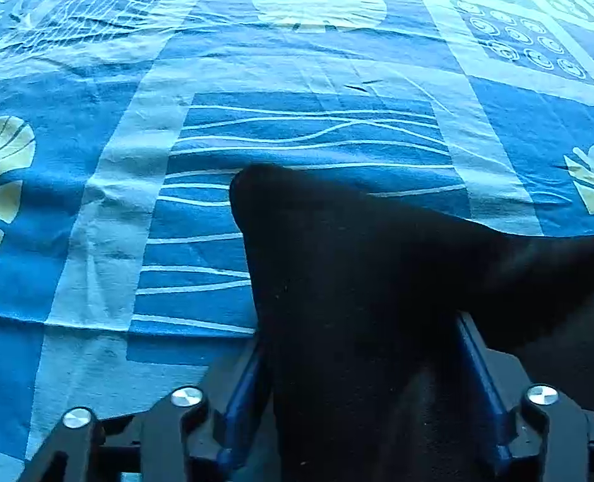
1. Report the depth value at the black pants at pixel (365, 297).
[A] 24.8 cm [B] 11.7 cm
[B] 11.7 cm
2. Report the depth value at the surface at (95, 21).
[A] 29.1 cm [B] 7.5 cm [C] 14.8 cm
[A] 29.1 cm
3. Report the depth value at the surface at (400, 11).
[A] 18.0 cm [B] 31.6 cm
[B] 31.6 cm
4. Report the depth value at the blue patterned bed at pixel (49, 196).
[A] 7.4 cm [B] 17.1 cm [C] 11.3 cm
[B] 17.1 cm
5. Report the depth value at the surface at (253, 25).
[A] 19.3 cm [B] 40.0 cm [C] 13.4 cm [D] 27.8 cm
[D] 27.8 cm
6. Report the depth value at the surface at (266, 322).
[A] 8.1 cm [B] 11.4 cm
[B] 11.4 cm
